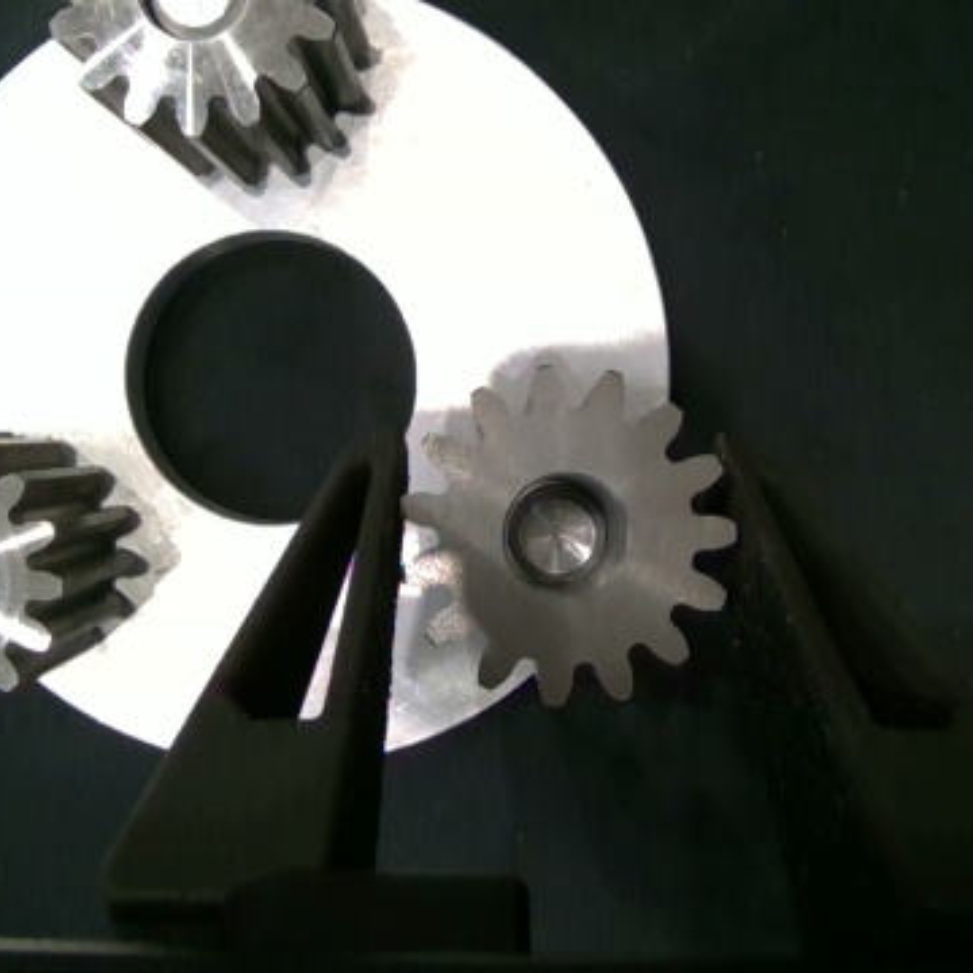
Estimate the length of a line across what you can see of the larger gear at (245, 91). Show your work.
Real span ≈ 4.1 cm
Edge pixels: (90, 91), (363, 91)
Span in pixels = 363 − 90 = 273 px
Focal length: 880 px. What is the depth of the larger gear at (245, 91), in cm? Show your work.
Depth = focal length × real span / span in pixels = 880 × 4.1 / 273 = 13.2 cm
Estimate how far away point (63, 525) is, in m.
0.135
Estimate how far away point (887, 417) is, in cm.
15.9
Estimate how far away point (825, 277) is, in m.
0.157
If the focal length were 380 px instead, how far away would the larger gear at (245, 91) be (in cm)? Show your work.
Depth = focal length × real span / span in pixels = 380 × 4.1 / 273 = 5.7 cm
